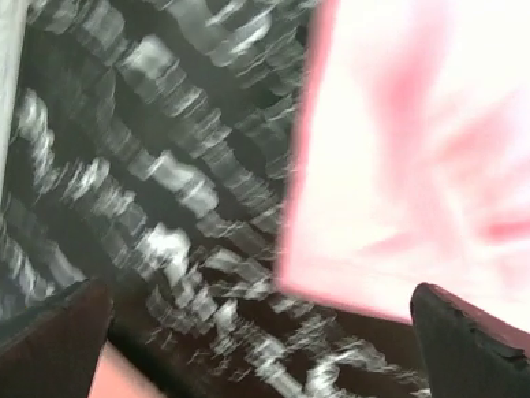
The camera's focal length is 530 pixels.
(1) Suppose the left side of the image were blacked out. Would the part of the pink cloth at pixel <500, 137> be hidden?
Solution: no
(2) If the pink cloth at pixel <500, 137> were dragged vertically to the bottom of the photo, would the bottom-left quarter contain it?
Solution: no
